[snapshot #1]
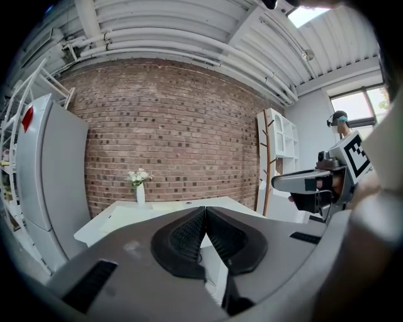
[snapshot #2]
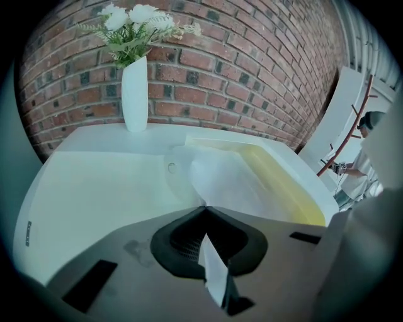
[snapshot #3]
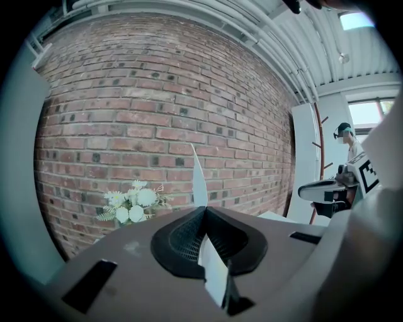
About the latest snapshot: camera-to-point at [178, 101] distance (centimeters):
39.6
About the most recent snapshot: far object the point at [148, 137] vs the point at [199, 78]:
point at [199, 78]
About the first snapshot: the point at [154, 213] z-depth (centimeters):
61.7
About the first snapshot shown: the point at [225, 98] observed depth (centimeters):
115.8
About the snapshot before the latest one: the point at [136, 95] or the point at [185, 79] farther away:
point at [185, 79]
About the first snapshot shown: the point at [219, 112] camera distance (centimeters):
111.4
